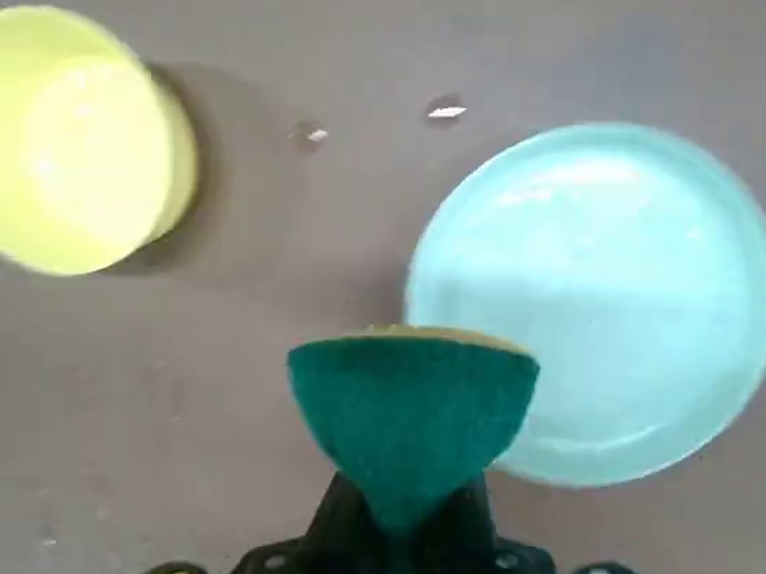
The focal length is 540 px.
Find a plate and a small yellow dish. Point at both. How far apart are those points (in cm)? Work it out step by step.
Plate: pixel (620, 297), depth ≈ 28.2 cm
Small yellow dish: pixel (78, 136), depth ≈ 28.6 cm
Difference across the image ≈ 30.2 cm
Depth difference = 28.6 - 28.2 = 0.4 cm
Distance = √(difference across the image² + depth difference²) = √(30.2² + 0.4²) = 30.2 cm
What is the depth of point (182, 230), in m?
0.299
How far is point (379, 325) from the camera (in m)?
0.300
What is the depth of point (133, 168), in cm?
28.7
